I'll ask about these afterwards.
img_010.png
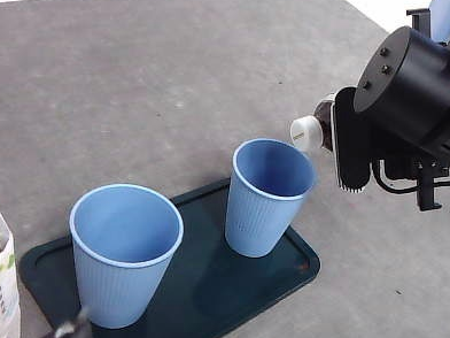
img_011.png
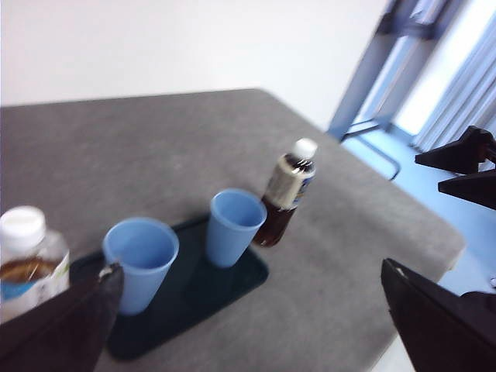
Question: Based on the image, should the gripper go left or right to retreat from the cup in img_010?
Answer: Right

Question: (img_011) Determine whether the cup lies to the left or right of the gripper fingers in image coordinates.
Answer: Left

